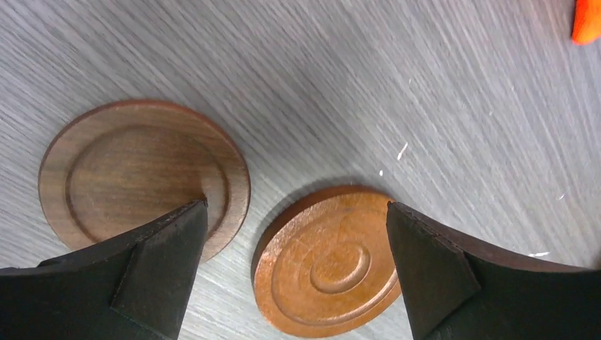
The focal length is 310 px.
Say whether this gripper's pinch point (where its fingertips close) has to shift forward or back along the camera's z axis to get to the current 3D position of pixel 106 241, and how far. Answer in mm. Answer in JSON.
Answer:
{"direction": "back", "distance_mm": 55}

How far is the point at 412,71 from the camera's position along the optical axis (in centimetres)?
16.3

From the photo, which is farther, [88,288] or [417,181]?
[417,181]

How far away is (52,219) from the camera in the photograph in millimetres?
135

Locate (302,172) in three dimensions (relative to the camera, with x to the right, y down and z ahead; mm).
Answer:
(1, 0, 166)

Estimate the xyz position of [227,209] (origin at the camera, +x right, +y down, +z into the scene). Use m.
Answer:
(-0.037, 0.019, 0.157)

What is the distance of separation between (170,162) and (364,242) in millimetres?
119

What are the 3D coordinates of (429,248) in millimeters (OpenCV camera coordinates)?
(43, 25, 101)

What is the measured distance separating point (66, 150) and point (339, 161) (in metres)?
0.127

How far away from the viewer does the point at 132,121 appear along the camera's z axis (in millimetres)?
130

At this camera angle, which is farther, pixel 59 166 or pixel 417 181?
pixel 417 181

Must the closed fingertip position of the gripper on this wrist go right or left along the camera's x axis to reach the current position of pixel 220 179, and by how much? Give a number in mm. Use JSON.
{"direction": "left", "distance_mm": 37}

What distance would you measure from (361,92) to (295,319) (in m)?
0.142

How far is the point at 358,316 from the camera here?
0.209m

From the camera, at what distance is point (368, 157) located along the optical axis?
0.175m

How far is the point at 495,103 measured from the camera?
187mm

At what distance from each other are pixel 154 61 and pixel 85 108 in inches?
1.37

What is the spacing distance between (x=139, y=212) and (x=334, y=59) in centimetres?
11.9

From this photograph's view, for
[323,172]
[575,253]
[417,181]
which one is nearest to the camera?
[323,172]

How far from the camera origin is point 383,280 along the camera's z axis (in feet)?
0.664

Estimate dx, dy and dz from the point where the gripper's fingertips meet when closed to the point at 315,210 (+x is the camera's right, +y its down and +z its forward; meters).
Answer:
(0.010, 0.003, 0.015)

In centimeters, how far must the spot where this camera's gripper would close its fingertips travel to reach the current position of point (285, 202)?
2.1

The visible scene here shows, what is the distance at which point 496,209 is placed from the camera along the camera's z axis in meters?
0.223

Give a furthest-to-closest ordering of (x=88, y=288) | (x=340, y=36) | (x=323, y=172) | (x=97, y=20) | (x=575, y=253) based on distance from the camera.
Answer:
(x=575, y=253) > (x=323, y=172) > (x=340, y=36) > (x=97, y=20) > (x=88, y=288)

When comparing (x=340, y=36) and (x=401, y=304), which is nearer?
(x=340, y=36)

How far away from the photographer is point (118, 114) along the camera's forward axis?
128mm

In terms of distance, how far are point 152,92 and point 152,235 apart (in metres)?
0.065
